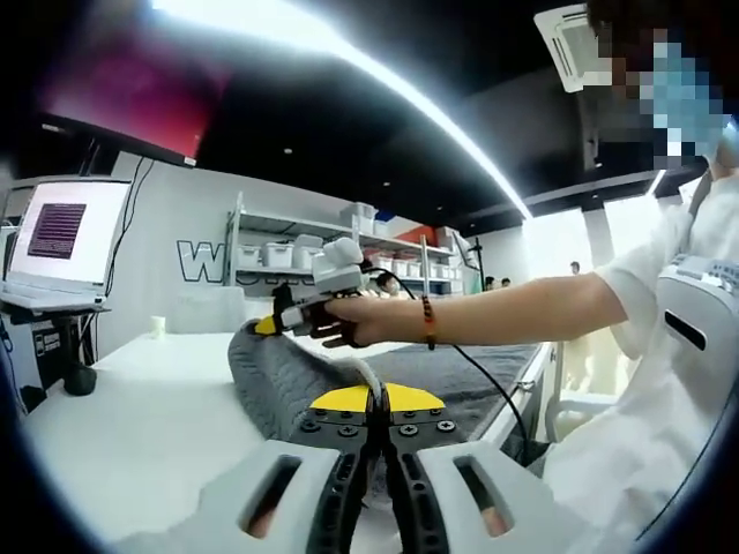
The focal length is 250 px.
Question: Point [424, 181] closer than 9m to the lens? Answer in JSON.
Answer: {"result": true}

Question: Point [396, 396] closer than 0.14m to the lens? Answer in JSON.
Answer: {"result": true}

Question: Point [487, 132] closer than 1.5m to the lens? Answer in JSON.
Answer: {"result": false}

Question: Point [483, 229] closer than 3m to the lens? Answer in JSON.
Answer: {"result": false}

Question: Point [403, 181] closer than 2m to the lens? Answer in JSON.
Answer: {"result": false}

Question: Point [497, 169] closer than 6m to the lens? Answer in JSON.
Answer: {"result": true}

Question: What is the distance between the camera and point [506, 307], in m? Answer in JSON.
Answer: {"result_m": 0.23}

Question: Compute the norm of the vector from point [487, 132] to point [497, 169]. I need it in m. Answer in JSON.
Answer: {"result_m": 0.61}

